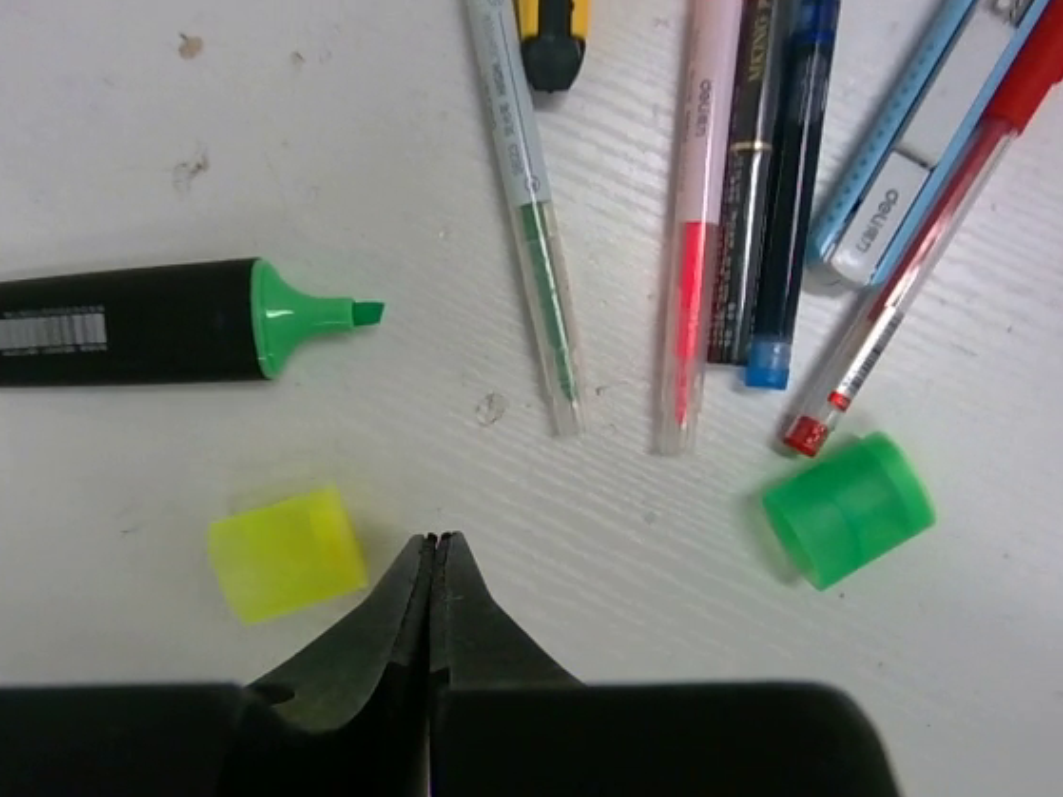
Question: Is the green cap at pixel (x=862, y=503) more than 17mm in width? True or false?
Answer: True.

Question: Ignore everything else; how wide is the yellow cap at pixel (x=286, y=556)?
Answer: 3.5cm.

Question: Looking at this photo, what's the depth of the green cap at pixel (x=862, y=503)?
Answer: 17.0cm.

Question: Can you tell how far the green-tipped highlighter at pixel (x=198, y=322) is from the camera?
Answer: 16.4cm.

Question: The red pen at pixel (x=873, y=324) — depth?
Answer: 16.9cm.

